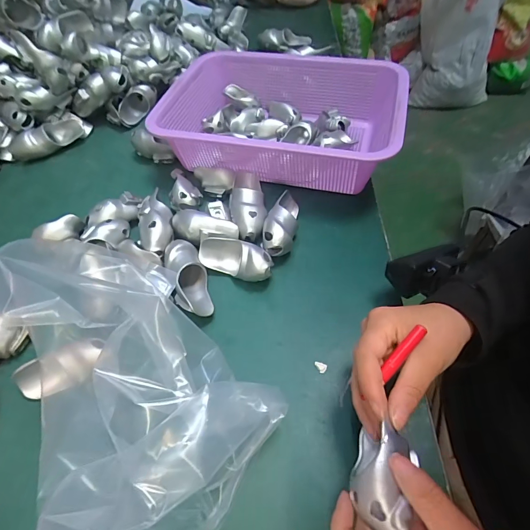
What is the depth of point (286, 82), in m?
0.44
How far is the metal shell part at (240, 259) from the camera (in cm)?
37.1
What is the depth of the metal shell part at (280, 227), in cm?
40.4
